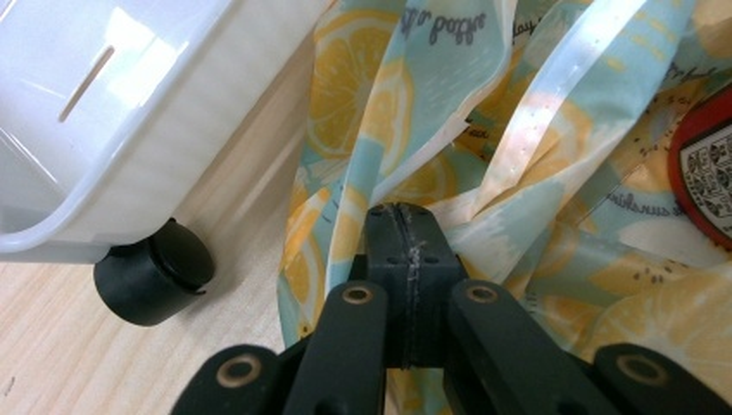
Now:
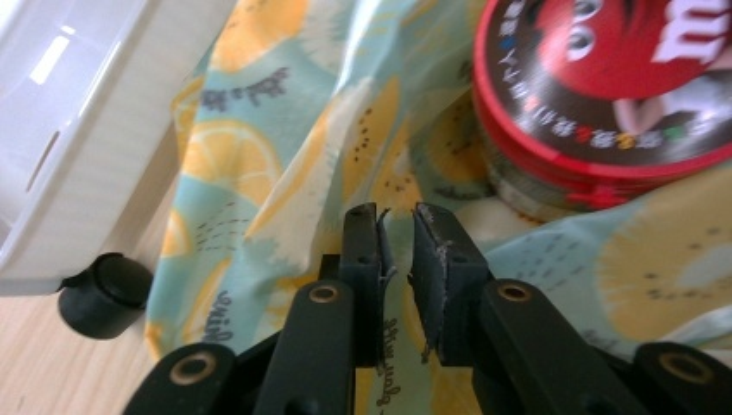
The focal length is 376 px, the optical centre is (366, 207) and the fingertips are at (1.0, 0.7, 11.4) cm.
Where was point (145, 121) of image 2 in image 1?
[267, 52]
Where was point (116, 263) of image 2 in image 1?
[173, 231]
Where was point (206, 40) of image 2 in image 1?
out of view
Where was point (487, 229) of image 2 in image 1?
[674, 253]
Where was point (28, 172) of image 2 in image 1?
[61, 94]
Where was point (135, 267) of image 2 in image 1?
[192, 237]
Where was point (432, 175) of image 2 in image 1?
[607, 175]
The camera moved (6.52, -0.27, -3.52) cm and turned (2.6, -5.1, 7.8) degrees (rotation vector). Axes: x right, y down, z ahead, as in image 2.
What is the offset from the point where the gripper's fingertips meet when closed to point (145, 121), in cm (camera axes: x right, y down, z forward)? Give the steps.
Match in image 1: (267, 52)
Lens distortion: small
With the camera's turn undone = (267, 52) rotated by (-2.6, 5.1, -7.8) degrees = (285, 87)
Parallax in x = 285 - 145 = 140 px
Pixels from centre = 285 - 366 = -81 px
Depth = (focal length · move right - pixels from centre · move ahead) / parallax = (376 · 6.52 - (-81) · (-3.52)) / 140 = (2451.52 - 285.12) / 140 = 2166.4 / 140 = 15.5 cm
Right of the camera = (x - centre x) · depth / focal length = (145 - 366) · 15.5 / 376 = -9.1 cm
Down from the camera = (y - centre y) · depth / focal length = (121 - 207) · 15.5 / 376 = -3.5 cm
Offset = (right, down, depth) - fingertips = (-9.1, -3.5, 15.5) - (1.0, 0.7, 11.4) = (-10.1, -4.2, 4.1) cm
Would closing now pinch that exact spot? no
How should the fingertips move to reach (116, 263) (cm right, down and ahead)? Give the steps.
Match in image 1: (173, 231)
Lens distortion: small
With the camera's turn undone = (173, 231) rotated by (-2.6, 5.1, -7.8) degrees = (218, 270)
Parallax in x = 218 - 116 = 102 px
Pixels from centre = 218 - 366 = -148 px
Depth = (focal length · move right - pixels from centre · move ahead) / parallax = (376 · 6.52 - (-148) · (-3.52)) / 102 = (2451.52 - 520.96) / 102 = 1930.56 / 102 = 18.9 cm
Right of the camera = (x - centre x) · depth / focal length = (116 - 366) · 18.9 / 376 = -12.6 cm
Down from the camera = (y - centre y) · depth / focal length = (263 - 207) · 18.9 / 376 = 2.8 cm
Offset = (right, down, depth) - fingertips = (-12.6, 2.8, 18.9) - (1.0, 0.7, 11.4) = (-13.6, 2.1, 7.5) cm
Would closing now pinch that exact spot? no
